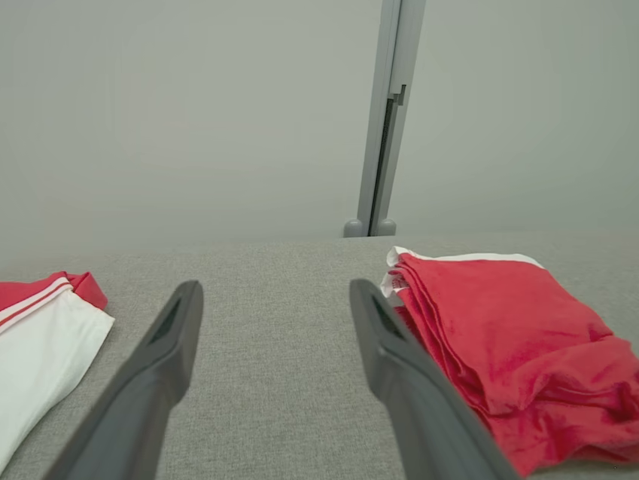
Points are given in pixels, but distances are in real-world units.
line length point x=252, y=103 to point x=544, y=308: 0.561 meters
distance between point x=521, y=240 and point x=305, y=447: 0.397 meters
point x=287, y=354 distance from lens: 0.275 meters
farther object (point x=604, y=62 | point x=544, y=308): Point x=604, y=62
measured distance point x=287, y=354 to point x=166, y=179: 0.542 meters
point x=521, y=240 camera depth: 0.486 meters
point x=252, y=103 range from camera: 0.664 meters
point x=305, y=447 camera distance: 0.211 meters
